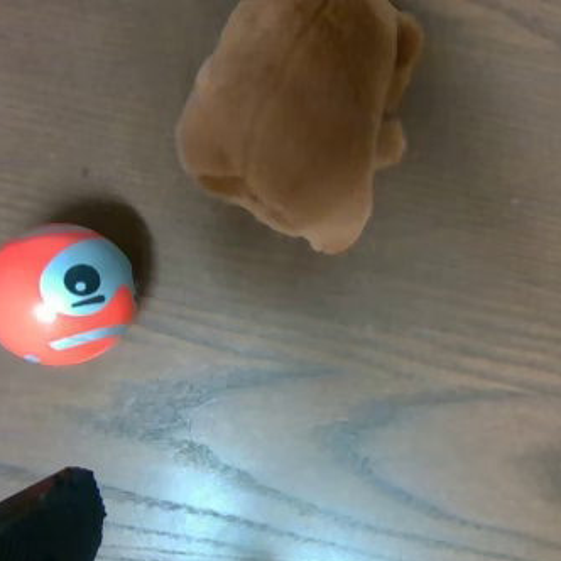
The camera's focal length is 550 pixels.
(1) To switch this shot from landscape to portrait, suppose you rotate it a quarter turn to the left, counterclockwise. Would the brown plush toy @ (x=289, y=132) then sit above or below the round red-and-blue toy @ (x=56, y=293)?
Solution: above
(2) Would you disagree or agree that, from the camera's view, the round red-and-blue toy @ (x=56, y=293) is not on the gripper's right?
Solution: agree
